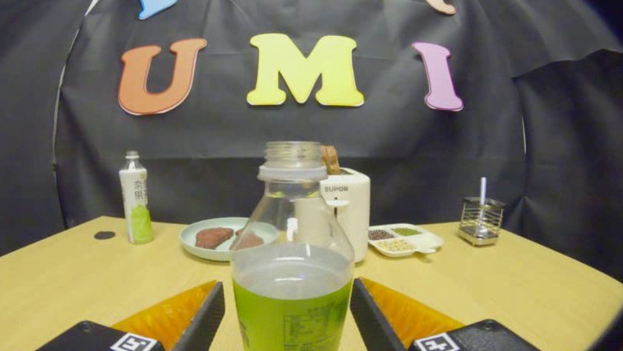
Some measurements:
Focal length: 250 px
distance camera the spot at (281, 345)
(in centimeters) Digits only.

10.3

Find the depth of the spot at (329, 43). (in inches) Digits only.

28.4

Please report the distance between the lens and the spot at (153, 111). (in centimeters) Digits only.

64.0

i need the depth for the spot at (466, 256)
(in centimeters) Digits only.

41.2

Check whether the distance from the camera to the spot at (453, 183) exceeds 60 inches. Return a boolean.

false

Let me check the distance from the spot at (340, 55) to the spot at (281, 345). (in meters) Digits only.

0.838

